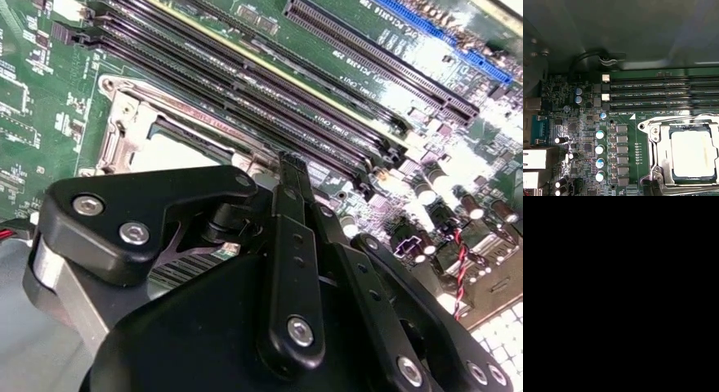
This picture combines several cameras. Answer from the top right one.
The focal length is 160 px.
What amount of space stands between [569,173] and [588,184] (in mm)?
22

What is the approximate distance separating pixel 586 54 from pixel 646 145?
10.8 cm

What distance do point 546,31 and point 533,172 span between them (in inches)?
4.67

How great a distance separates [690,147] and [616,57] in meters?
0.115

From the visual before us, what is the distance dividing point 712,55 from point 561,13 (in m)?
0.142

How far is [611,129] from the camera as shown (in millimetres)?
171

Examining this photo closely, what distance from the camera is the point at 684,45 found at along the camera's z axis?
14.1 cm

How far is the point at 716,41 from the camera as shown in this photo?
134 millimetres

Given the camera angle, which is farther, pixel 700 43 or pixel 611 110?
pixel 611 110

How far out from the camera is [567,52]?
0.140 m

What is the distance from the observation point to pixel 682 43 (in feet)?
0.447

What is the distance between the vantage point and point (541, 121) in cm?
16.9

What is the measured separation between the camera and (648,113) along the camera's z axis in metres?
0.174

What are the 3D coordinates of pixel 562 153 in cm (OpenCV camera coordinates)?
(-6.2, 5.9, 16.7)

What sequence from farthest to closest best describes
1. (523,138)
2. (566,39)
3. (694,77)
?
1. (694,77)
2. (523,138)
3. (566,39)

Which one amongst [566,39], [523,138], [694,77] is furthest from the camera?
[694,77]

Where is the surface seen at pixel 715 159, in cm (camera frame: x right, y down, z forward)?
(9.3, 6.1, 15.9)

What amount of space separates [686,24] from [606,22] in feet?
0.179

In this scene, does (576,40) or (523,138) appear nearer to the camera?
(576,40)

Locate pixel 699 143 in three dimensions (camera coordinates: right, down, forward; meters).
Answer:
(0.078, 0.045, 0.161)

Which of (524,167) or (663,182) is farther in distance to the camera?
(663,182)

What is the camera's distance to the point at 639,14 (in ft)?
0.332

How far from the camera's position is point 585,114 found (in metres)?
0.175
